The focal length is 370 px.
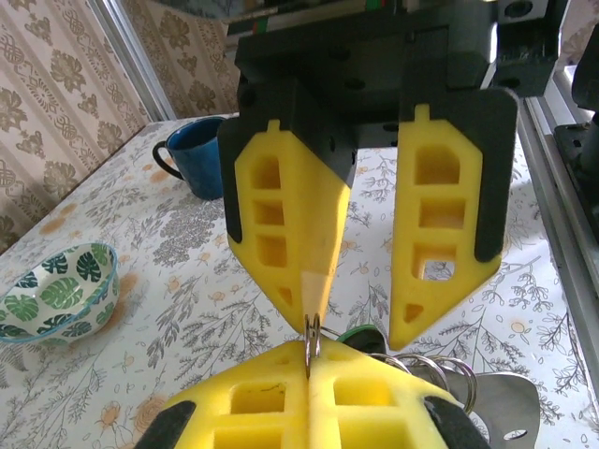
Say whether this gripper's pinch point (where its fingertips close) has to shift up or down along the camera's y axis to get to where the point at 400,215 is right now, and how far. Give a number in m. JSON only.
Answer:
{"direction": "up", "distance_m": 0.037}

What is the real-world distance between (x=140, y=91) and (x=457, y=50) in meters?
0.850

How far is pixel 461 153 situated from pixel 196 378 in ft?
0.978

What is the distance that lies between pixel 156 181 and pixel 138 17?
1.212ft

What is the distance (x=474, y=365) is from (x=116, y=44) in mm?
829

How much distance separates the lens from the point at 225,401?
0.217 ft

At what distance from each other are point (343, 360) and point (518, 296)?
0.277 m

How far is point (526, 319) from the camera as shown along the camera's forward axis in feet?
0.922

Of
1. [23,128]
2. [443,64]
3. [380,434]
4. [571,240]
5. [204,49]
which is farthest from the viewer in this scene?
[204,49]

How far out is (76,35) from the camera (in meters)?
0.661

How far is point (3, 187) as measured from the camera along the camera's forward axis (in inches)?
21.77

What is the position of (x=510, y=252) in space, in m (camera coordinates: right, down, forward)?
(0.191, 0.025, 0.332)

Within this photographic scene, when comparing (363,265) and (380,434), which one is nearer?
(380,434)

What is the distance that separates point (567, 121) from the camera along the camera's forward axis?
457 millimetres

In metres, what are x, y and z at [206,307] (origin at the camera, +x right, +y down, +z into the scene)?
(-0.097, 0.083, 0.367)

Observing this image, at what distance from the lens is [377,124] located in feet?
0.444

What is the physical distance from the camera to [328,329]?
1.035 feet

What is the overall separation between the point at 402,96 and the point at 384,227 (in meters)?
0.312

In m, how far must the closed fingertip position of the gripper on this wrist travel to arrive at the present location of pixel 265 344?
0.239

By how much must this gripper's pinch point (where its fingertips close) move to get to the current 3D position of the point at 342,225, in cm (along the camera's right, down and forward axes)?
(1.4, -3.4, 4.9)

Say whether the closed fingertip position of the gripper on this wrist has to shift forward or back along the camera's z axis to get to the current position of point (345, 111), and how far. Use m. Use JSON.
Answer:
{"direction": "forward", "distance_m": 0.039}

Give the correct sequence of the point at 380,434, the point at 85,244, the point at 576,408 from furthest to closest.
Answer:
1. the point at 85,244
2. the point at 576,408
3. the point at 380,434

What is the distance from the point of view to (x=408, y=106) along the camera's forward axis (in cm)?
8.9

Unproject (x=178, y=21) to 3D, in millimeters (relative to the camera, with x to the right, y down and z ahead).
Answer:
(-240, -393, 695)

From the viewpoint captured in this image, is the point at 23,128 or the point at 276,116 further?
the point at 23,128

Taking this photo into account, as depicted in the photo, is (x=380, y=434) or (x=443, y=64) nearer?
(x=380, y=434)

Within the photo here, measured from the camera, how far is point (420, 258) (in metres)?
0.097
